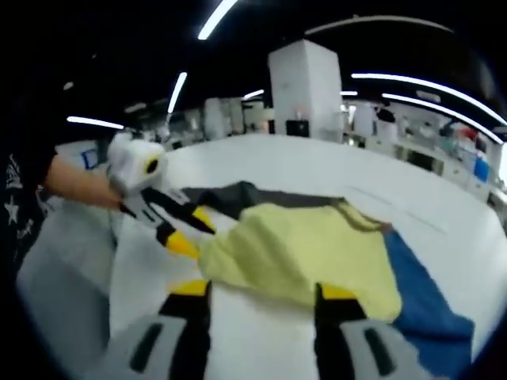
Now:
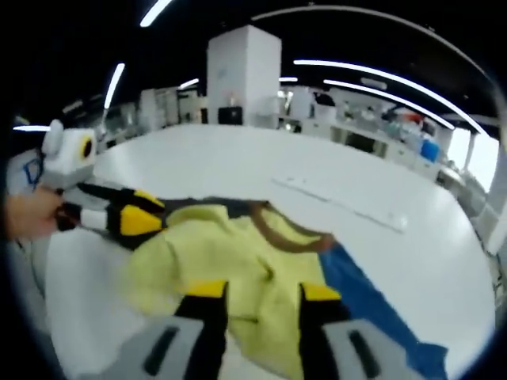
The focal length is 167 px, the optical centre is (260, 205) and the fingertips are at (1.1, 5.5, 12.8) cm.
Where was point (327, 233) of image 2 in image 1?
[388, 223]
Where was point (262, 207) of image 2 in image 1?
[340, 201]
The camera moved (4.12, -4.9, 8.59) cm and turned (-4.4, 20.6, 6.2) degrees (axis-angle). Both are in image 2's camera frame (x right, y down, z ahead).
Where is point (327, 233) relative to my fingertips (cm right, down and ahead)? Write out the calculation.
Same point in image 1: (388, 223)
Lens distortion: noticeable, but triangulation still works here
Corrected for the turn = (388, 223) rotated by (4.4, -20.6, -6.2) degrees = (311, 199)
Disparity in y = 199 - 233 = -34 px
Pixels from centre = 199 - 205 = -6 px
Depth = (focal length * move down - pixels from centre * move ahead) / disparity = (167 * (-4.9) - (-6) * 8.59) / (-34) = (-818.3 - (-51.54)) / (-34) = -766.76 / (-34) = 22.6 cm
Right of the camera ≈ 9.8 cm
Down from the camera ≈ 4.1 cm
From the fingertips = (right, down, depth) - fingertips = (9.8, 4.1, 22.6) - (1.1, 5.5, 12.8) = (8.7, -1.4, 9.8) cm
Between the fingers? no
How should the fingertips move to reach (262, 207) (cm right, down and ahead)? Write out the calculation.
Same point in image 1: (340, 201)
Lens distortion: small
Corrected for the turn = (340, 201) rotated by (4.4, -20.6, -6.2) degrees = (273, 184)
Disparity in y = 184 - 207 = -23 px
Pixels from centre = 184 - 205 = -21 px
Depth = (focal length * move down - pixels from centre * move ahead) / disparity = (167 * (-4.9) - (-21) * 8.59) / (-23) = (-818.3 - (-180.39)) / (-23) = -637.91 / (-23) = 27.7 cm
Right of the camera = (x - centre x) * depth / focal length = (262 - 260) * 27.7 / 167 = 0.3 cm
Down from the camera = (y - centre y) * depth / focal length = (207 - 205) * 27.7 / 167 = 0.3 cm
From the fingertips = (right, down, depth) - fingertips = (0.3, 0.3, 27.7) - (1.1, 5.5, 12.8) = (-0.8, -5.2, 14.9) cm
Between the fingers? no
